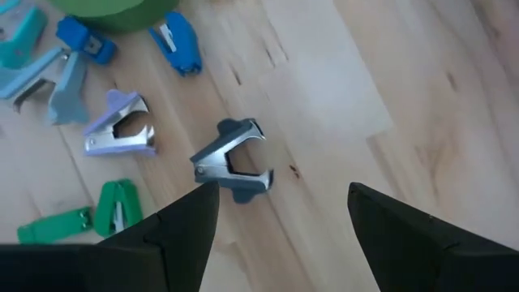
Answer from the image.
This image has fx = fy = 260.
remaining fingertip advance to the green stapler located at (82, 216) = 6.0 centimetres
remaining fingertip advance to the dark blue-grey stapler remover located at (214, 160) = 6.0 centimetres
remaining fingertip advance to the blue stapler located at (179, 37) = 8.8 centimetres
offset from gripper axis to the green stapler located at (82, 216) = left 13.7 centimetres; down 5.5 centimetres
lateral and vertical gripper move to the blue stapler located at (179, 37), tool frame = left 6.3 centimetres; up 6.3 centimetres
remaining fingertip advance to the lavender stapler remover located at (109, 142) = 7.2 centimetres
